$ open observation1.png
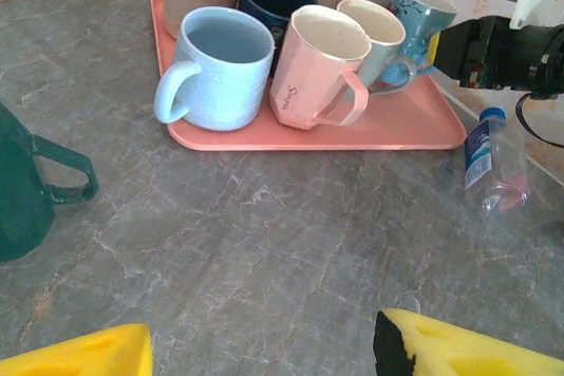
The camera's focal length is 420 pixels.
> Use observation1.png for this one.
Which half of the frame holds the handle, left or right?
Left.
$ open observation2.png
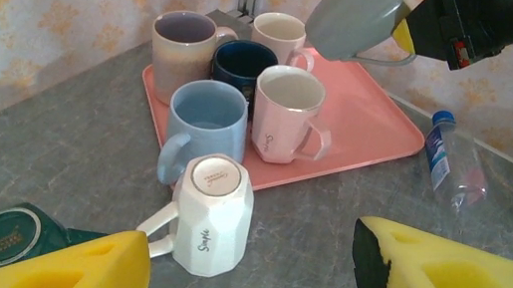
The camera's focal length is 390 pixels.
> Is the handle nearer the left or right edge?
Left.
